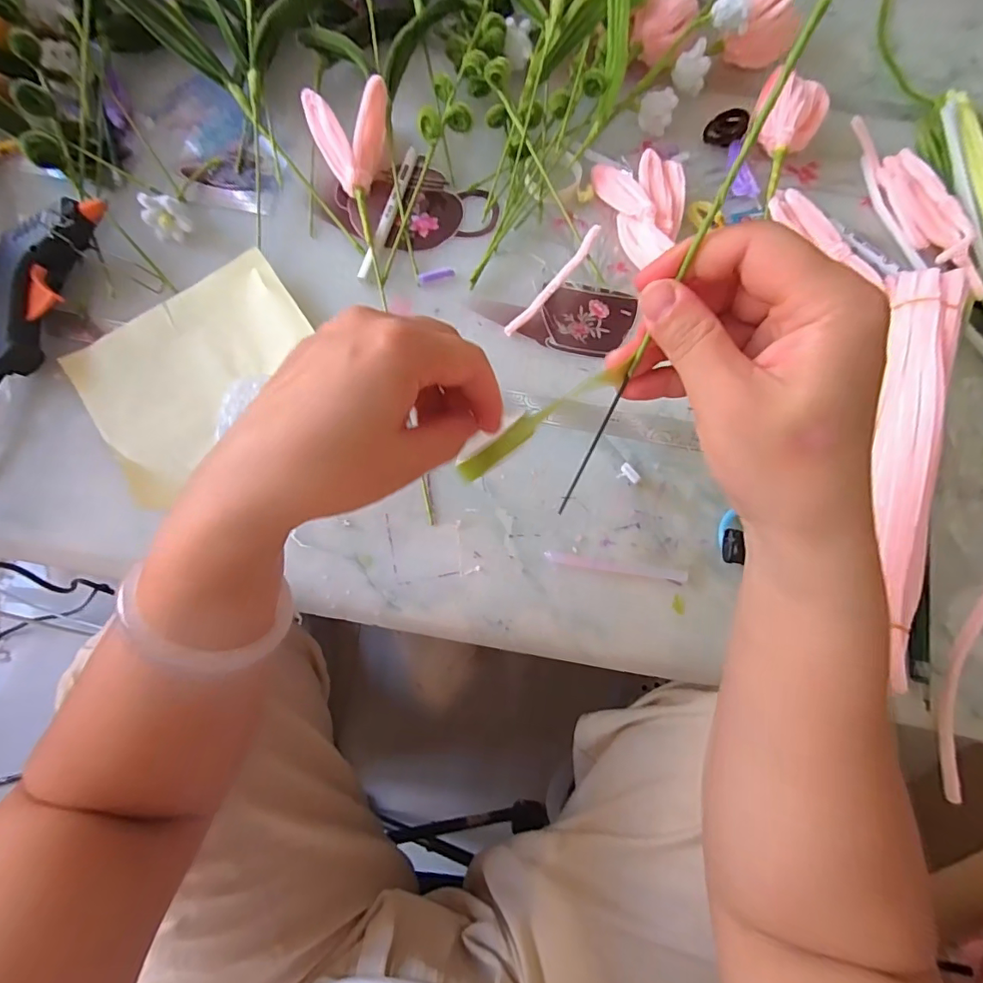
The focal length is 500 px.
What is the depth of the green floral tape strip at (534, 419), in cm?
24.6
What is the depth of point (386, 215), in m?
0.408
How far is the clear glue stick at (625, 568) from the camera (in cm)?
34.4
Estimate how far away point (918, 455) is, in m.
0.314
